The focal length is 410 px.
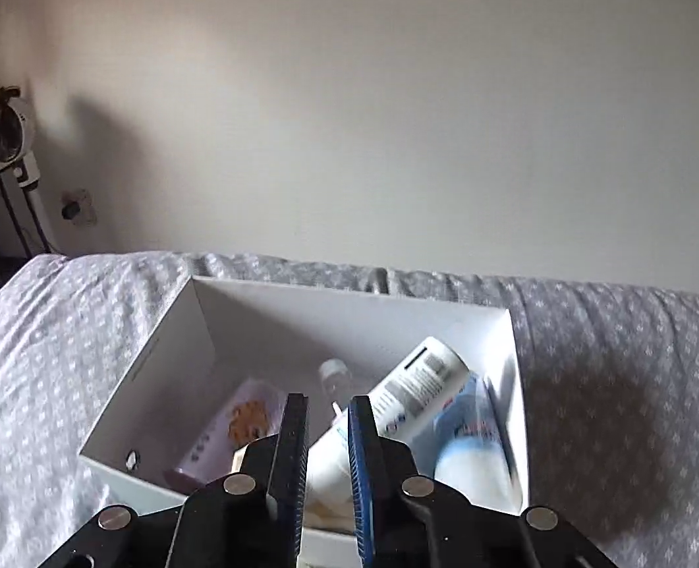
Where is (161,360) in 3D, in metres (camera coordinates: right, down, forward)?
(-0.162, 0.066, 0.320)

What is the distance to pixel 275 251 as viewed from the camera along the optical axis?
1230 mm

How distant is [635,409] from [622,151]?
838 millimetres

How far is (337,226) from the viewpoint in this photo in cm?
114.9

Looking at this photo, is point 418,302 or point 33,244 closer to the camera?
point 418,302

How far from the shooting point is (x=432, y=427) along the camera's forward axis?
0.258 m

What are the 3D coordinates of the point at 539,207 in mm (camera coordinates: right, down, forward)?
(519, -211, 1010)

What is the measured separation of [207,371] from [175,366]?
60 millimetres

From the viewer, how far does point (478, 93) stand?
876 millimetres

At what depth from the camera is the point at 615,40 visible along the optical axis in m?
0.714

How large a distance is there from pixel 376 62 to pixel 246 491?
3.241 feet

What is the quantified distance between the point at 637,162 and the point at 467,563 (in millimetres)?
1188

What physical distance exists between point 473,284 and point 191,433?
0.383 metres

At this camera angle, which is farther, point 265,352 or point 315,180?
point 315,180

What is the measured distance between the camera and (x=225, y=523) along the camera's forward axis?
6.3cm

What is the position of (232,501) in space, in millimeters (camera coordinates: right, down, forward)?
(-22, 43, 69)

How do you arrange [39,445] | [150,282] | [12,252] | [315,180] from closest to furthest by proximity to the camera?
1. [39,445]
2. [150,282]
3. [315,180]
4. [12,252]

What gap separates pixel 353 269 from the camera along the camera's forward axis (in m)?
0.560

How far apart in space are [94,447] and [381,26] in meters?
0.967

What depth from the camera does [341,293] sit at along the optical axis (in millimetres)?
343

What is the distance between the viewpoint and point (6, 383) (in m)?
0.381

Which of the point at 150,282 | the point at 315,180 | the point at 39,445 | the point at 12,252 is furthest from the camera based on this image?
the point at 12,252

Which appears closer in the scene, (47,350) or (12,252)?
(47,350)
